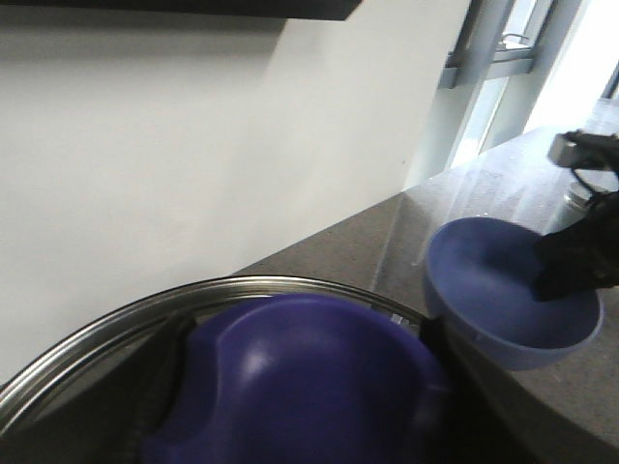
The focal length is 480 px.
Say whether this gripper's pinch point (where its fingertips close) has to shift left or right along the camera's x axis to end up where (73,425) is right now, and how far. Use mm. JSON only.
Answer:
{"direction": "left", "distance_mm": 34}

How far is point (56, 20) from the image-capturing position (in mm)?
288

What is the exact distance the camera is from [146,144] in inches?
14.97

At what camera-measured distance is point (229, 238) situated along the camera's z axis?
52.3 cm

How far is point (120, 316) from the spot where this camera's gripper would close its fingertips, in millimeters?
82

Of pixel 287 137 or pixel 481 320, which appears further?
pixel 287 137

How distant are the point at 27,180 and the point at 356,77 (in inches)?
14.49

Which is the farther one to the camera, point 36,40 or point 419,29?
point 419,29

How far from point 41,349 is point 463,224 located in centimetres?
38.3

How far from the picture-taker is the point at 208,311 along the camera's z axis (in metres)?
0.174

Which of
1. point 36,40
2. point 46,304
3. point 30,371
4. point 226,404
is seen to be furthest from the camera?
point 46,304

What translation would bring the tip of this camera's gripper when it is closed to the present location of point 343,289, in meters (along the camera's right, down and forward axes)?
(0.014, -0.002, 0.077)

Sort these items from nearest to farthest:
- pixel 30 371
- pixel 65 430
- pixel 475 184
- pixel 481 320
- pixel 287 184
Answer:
pixel 65 430 < pixel 30 371 < pixel 481 320 < pixel 287 184 < pixel 475 184

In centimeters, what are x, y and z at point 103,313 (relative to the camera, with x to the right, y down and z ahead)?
(-18.5, 9.1, 43.1)

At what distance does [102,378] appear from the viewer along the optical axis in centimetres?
8.0

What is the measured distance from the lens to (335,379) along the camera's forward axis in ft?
0.329

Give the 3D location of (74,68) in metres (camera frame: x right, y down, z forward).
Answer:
(-0.151, -0.093, 0.310)

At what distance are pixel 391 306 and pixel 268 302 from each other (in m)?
0.095

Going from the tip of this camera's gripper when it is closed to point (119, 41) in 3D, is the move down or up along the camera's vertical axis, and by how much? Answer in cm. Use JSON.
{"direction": "up", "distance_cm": 14.8}

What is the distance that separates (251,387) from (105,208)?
32.2 centimetres

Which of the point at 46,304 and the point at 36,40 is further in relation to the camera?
the point at 46,304

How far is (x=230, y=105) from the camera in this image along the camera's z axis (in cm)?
43.1

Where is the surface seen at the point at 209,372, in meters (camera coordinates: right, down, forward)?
(-0.019, 0.031, 0.092)

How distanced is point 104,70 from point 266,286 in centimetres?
22.4

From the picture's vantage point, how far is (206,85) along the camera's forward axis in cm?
39.9

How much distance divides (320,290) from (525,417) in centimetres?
11.7

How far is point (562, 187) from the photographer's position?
1.006 metres
